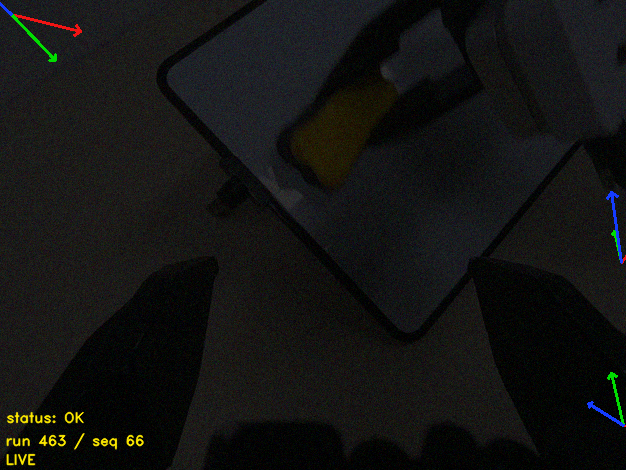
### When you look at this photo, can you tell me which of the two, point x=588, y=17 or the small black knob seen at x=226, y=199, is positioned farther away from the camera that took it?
The small black knob seen at x=226, y=199

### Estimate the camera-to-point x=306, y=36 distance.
21.5 cm

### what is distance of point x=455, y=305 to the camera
21.2 cm

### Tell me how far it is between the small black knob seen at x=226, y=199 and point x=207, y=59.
7.7 cm

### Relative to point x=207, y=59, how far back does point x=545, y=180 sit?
3.1 cm

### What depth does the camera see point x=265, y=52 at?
20.9 cm

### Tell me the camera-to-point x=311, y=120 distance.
18.2 cm

